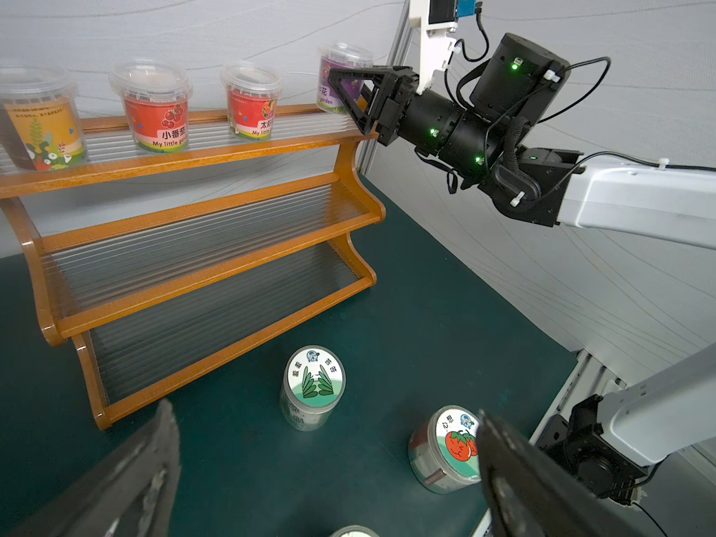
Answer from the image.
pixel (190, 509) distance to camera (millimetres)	344
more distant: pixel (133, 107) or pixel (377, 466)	pixel (377, 466)
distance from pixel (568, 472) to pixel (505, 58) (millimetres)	500
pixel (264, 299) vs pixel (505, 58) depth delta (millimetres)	261
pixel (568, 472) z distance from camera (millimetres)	456
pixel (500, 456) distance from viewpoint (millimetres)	88
